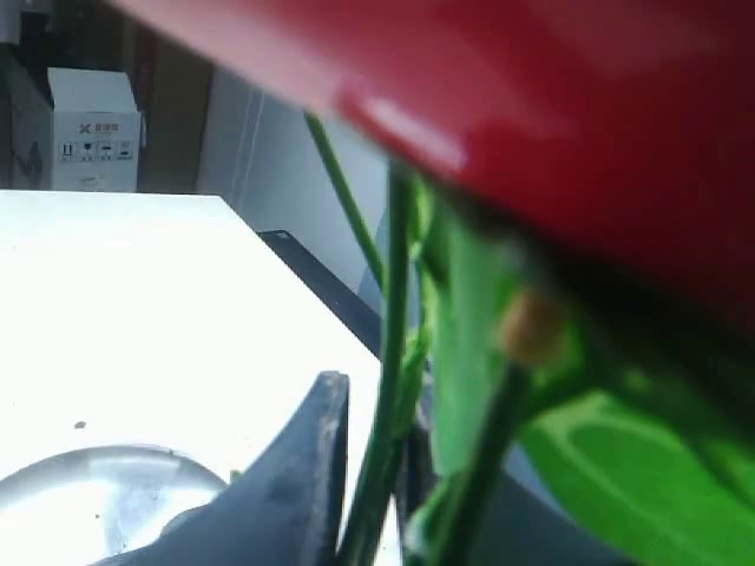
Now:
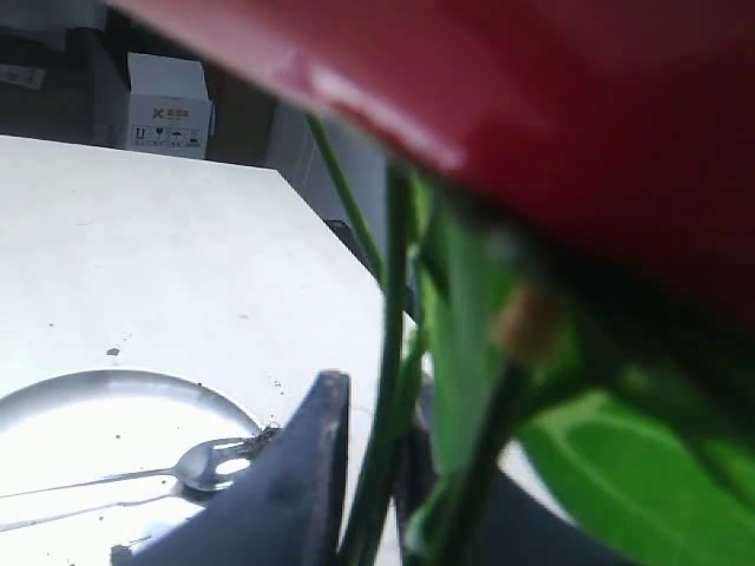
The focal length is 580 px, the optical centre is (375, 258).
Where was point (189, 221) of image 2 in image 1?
[137, 266]
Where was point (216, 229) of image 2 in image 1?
[165, 272]
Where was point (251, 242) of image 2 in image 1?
[203, 282]
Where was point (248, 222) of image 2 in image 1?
[197, 260]
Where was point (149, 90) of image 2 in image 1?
[74, 105]
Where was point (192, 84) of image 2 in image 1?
[120, 96]
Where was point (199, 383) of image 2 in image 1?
[172, 451]
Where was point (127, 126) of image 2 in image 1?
[53, 144]
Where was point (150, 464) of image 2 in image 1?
[131, 543]
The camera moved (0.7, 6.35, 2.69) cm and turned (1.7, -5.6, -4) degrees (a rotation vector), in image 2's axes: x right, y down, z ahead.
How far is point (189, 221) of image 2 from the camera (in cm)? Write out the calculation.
In image 1: (137, 266)
Lens distortion: small
With the camera's turn undone = (137, 266) rotated by (-1.7, 5.6, 4) degrees = (200, 269)
Disparity in y = 269 − 221 = 48 px
Pixels from centre = 269 − 258 = 11 px
Depth = (focal length × move down − pixels from centre × move ahead) ÷ disparity = (580 × 6.35 − 11 × 2.69) ÷ 48 = (3683 − 29.59) ÷ 48 = 3653.41 ÷ 48 = 76.1 cm
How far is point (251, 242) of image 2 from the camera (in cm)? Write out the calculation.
In image 1: (203, 282)
Lens distortion: small
With the camera's turn undone = (203, 282) rotated by (-1.7, 5.6, 4) degrees = (261, 289)
Disparity in y = 289 − 242 = 47 px
Pixels from centre = 289 − 258 = 31 px
Depth = (focal length × move down − pixels from centre × move ahead) ÷ disparity = (580 × 6.35 − 31 × 2.69) ÷ 47 = (3683 − 83.39) ÷ 47 = 3599.61 ÷ 47 = 76.6 cm
